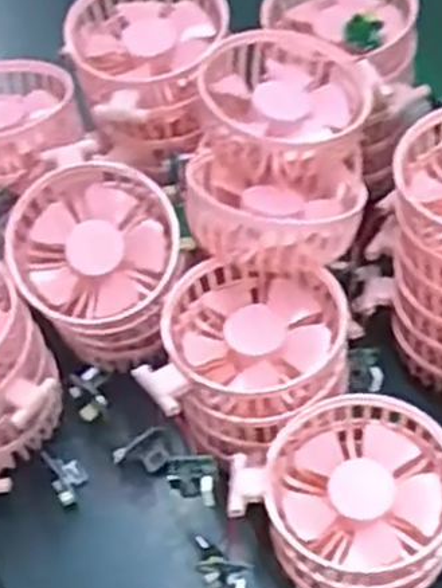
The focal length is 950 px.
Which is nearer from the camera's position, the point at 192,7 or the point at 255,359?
the point at 255,359

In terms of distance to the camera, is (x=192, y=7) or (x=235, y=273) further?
(x=192, y=7)

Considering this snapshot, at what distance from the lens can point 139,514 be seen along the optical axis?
53.2 centimetres

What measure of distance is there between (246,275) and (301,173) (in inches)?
2.48

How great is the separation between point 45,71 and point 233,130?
6.33 inches

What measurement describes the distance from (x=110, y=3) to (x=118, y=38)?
0.02 meters

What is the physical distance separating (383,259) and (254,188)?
0.09 metres

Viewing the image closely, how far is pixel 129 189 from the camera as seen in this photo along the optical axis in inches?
21.71

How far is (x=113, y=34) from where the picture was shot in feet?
1.96

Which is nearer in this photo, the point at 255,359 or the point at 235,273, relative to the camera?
the point at 255,359

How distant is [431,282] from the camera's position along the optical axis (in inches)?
18.90

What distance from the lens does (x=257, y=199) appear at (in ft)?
1.66

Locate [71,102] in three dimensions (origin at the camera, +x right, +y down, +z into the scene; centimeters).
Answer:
(-8.8, -11.3, 57.1)

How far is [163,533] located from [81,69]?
26.5 cm

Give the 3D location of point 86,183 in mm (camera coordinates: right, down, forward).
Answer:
(-77, -63, 551)

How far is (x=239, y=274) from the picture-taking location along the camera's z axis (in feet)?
1.72

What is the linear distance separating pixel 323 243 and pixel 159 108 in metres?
0.14

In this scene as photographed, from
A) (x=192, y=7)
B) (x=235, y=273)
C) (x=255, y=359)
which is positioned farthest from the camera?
(x=192, y=7)

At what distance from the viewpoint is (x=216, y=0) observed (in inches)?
22.38

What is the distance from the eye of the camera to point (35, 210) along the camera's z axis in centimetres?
55.1

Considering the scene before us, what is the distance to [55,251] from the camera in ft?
1.77

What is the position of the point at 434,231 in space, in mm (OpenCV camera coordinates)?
(105, -31, 468)

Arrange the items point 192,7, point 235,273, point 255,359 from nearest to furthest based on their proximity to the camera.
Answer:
point 255,359, point 235,273, point 192,7
